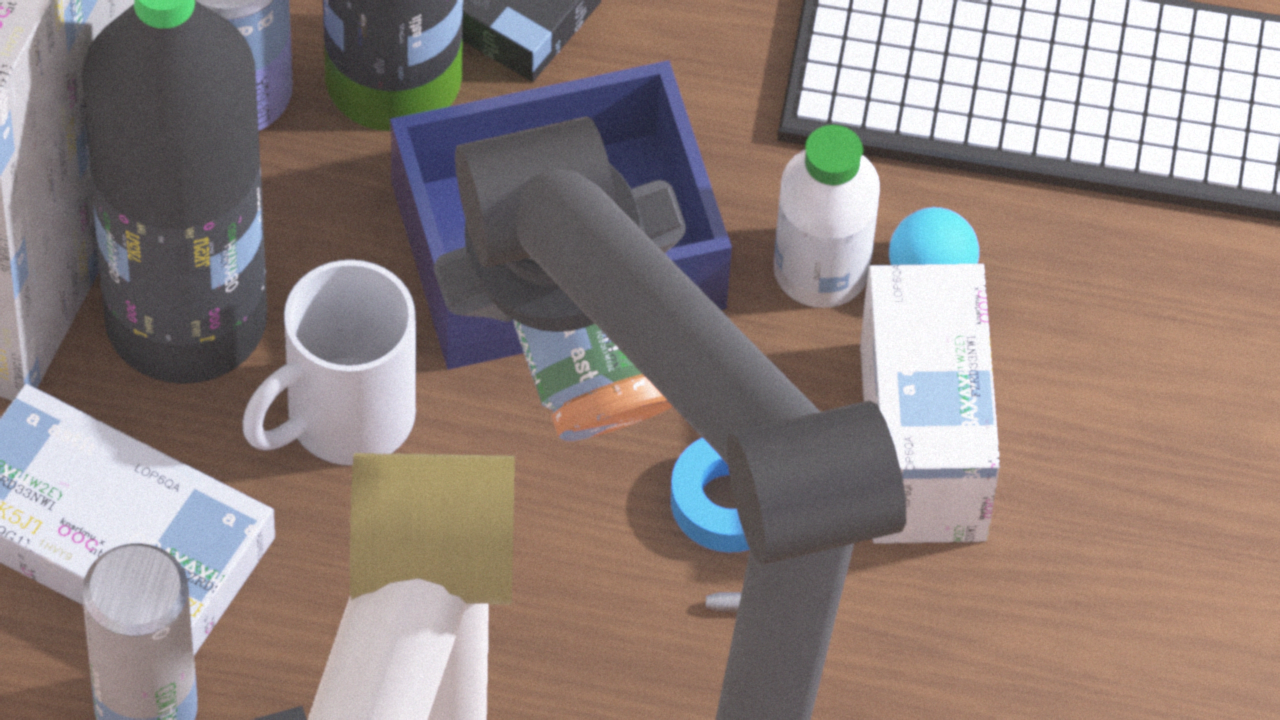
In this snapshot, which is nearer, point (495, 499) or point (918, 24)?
point (495, 499)

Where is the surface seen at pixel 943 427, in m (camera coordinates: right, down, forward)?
(0.158, 0.035, 3.061)

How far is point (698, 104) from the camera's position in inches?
128.22

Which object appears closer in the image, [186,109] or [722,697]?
[722,697]

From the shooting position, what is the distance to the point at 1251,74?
326.1 cm

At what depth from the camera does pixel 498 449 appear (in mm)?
3138

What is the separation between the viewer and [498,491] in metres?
2.56

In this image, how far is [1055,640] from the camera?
10.132 feet

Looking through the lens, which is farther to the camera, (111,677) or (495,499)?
(111,677)

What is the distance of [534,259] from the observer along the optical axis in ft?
8.51

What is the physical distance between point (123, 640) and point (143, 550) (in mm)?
48

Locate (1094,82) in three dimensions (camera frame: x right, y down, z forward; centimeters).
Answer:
(25.2, -15.4, 325.2)

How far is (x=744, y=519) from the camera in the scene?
242.4 centimetres

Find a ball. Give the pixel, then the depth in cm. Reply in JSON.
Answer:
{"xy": [933, 240], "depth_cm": 315.9}

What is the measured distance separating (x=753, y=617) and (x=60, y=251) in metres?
0.71

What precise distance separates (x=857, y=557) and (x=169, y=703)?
380 millimetres

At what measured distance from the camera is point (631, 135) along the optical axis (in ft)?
10.62

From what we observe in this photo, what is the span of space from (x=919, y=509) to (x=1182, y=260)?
238 mm
